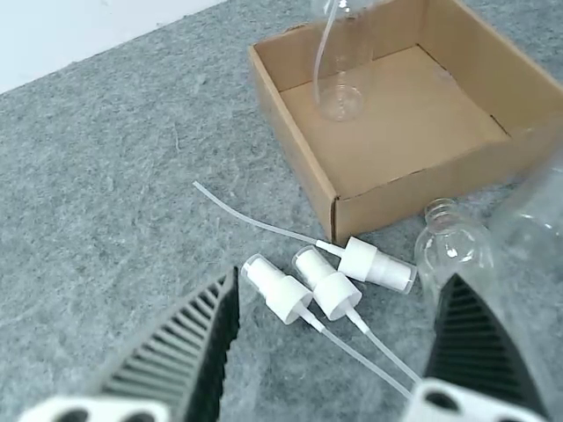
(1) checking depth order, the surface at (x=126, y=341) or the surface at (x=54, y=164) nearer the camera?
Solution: The surface at (x=126, y=341)
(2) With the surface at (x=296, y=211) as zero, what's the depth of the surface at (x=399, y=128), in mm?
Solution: 40 mm
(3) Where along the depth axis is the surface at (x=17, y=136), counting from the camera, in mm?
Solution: 354 mm
